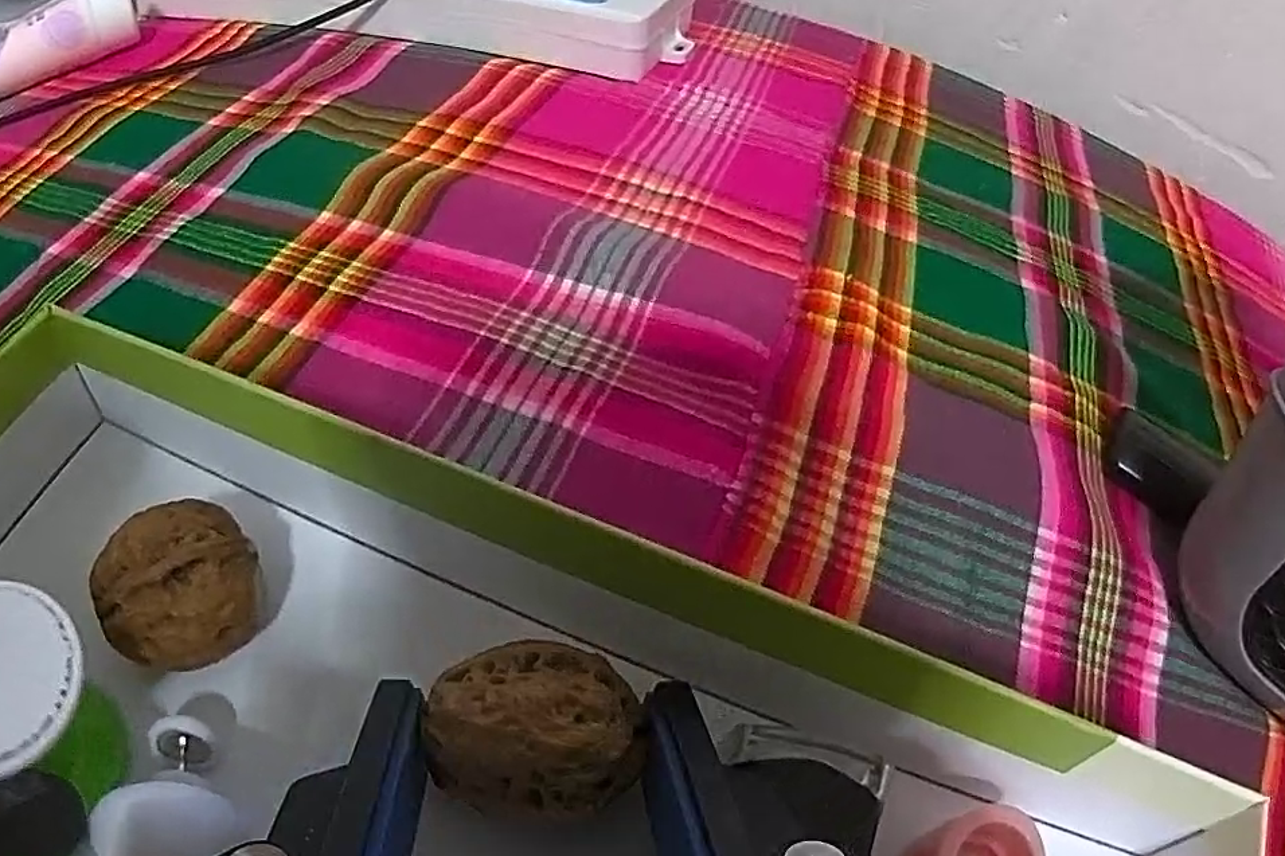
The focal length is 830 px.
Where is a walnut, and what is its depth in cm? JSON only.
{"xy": [535, 730], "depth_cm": 10.3}
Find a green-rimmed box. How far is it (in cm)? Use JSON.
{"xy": [532, 512], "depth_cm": 11.7}
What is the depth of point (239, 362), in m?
0.177
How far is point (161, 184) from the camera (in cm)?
22.3
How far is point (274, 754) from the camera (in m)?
0.127
